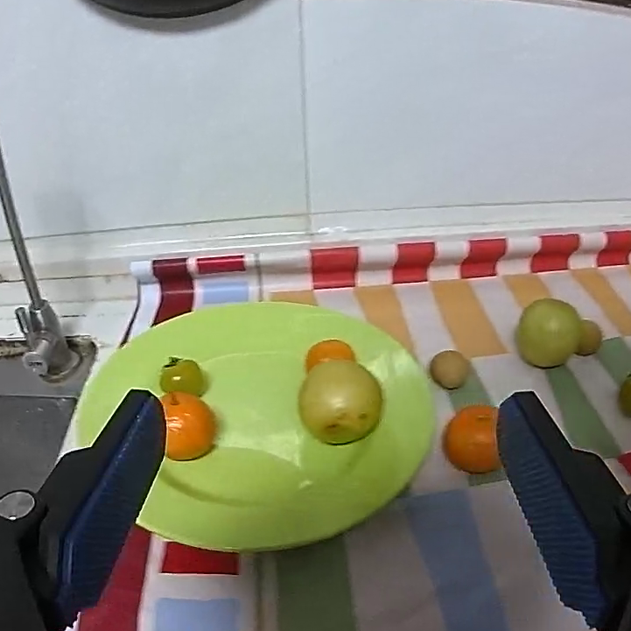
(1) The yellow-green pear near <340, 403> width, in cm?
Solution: The real width of the yellow-green pear near <340, 403> is roughly 4.7 cm.
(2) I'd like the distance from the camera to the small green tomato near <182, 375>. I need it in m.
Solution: The distance between the lens and the small green tomato near <182, 375> is 0.323 m.
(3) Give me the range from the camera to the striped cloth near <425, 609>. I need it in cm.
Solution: From the viewpoint of this photo, the striped cloth near <425, 609> is 21.0 cm away.
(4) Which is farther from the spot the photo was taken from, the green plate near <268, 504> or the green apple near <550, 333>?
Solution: For the green plate near <268, 504> versus the green apple near <550, 333>, the deeper object is the green apple.
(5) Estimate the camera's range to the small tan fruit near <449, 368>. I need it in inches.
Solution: In this image, the depth of the small tan fruit near <449, 368> is roughly 13.5 in.
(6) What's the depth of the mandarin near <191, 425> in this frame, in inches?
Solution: The mandarin near <191, 425> lies at roughly 10.9 in from the camera.
